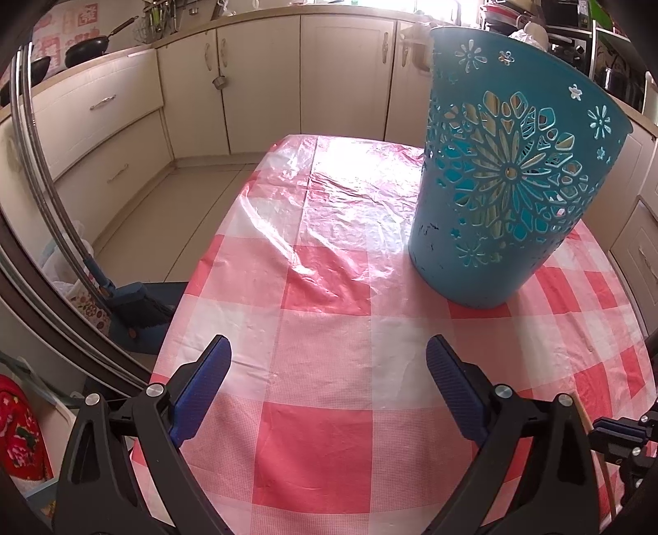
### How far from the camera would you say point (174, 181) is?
~108.9cm

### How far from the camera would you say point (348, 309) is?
~15.0cm

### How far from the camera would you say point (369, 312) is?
~15.0cm

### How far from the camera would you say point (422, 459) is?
~9.1cm

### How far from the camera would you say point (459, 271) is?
~13.9cm

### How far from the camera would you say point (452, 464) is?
~8.6cm

